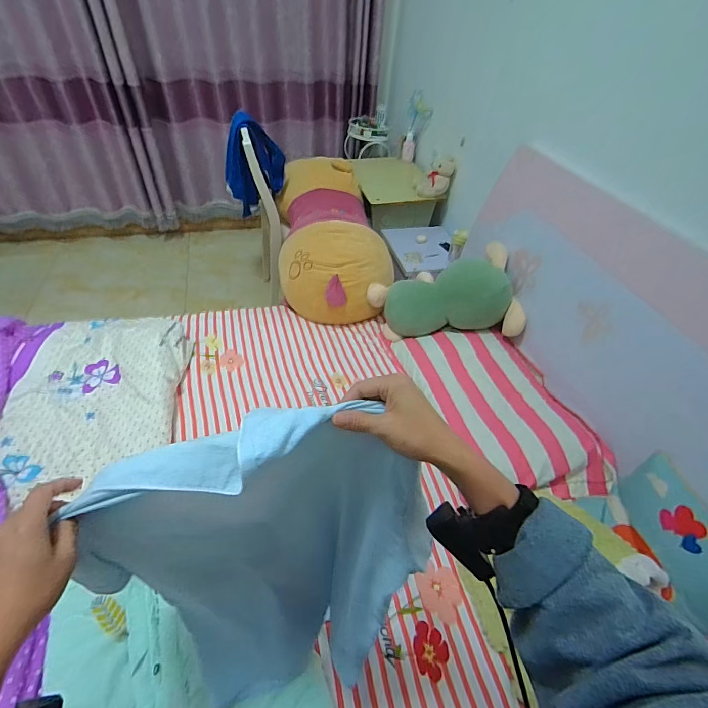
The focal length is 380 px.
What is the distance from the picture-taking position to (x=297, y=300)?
1494 mm

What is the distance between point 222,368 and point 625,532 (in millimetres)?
1256

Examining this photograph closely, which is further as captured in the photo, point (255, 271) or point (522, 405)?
point (255, 271)

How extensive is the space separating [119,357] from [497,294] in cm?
129.7

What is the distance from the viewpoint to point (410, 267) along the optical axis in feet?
6.061

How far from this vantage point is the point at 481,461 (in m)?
0.332

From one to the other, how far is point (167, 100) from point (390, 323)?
6.718 ft

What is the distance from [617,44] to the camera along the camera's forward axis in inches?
45.65

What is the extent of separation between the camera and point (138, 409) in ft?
3.626

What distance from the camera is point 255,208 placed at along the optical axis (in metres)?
1.980

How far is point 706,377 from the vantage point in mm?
894

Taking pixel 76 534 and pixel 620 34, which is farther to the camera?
pixel 620 34

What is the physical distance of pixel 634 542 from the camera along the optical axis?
0.887m

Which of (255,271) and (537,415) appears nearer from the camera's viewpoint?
(537,415)

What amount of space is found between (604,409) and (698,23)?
1.071 m

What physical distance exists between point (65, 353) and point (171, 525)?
1.180 m

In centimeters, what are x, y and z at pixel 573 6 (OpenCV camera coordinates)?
(74.0, -117.0, 128.2)

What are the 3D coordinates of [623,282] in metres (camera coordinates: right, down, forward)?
(0.752, -0.198, 1.062)

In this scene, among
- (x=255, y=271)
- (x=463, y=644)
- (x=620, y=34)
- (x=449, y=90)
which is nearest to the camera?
(x=463, y=644)

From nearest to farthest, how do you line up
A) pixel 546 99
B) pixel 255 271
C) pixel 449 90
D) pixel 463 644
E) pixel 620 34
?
pixel 463 644 → pixel 620 34 → pixel 546 99 → pixel 449 90 → pixel 255 271

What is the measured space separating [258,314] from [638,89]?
56.75 inches

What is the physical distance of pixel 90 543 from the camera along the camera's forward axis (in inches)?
15.48

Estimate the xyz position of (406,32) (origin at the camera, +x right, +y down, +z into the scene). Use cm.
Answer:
(31.3, -190.5, 225.2)
